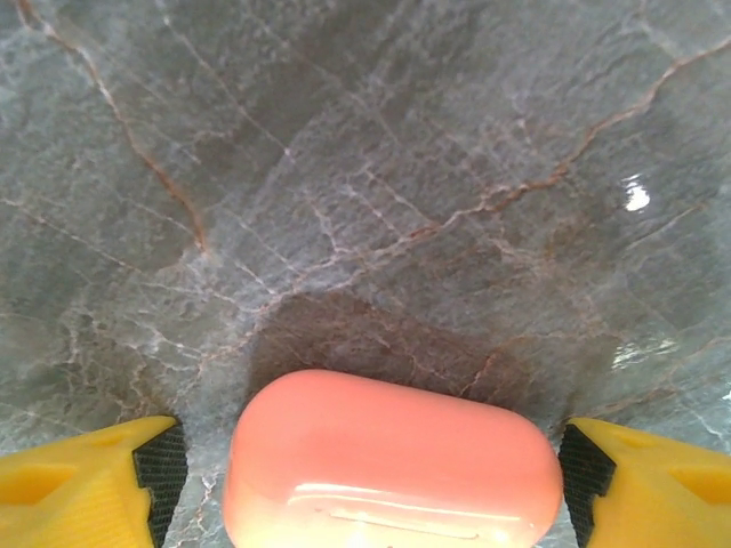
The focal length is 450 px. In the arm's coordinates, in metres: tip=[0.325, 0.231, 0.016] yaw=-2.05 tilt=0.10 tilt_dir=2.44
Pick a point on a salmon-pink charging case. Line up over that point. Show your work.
Salmon-pink charging case: pixel (346, 461)
Spot straight below the gripper: (371, 438)
Gap right in the image ~ -0.004 m
Gap up in the image ~ 0.016 m (as if seen from straight overhead; perspective puts the point's pixel below the landing spot)
Image right, in the arm's axes = (cos(yaw), sin(yaw)) = (cos(-2.05), sin(-2.05)) = (-0.461, -0.887)
Image up, in the arm's axes = (-sin(yaw), cos(yaw)) = (0.887, -0.461)
Move = gap right * image right + gap up * image up = -0.004 * (-0.461, -0.887) + 0.016 * (0.887, -0.461) = (0.016, -0.004) m
Goal = tip + move = (0.325, 0.231) + (0.016, -0.004) = (0.341, 0.227) m
Distance to move = sqrt(0.016**2 + (-0.004)**2) = 0.016 m
Lined up before the move (within 0.02 m)? 0.016 < 0.02, so yes
